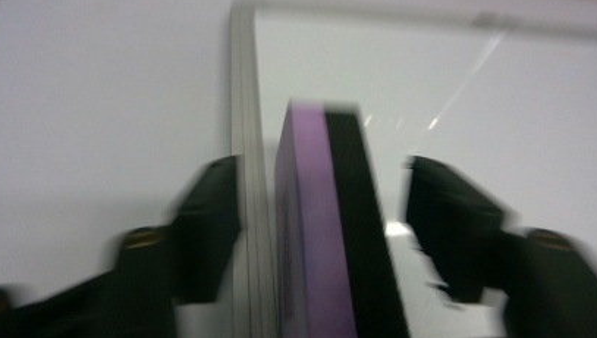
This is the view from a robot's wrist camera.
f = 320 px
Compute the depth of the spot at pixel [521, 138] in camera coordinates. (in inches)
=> Estimated at 8.5 inches.
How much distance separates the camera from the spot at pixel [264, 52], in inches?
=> The depth is 8.9 inches.
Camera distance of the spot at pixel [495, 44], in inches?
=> The camera is 11.0 inches from the spot at pixel [495, 44].
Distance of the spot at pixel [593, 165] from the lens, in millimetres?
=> It's 213 millimetres away.
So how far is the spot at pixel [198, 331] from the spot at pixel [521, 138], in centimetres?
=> I'd say 22.8 centimetres.
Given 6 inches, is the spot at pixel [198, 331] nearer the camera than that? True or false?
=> true
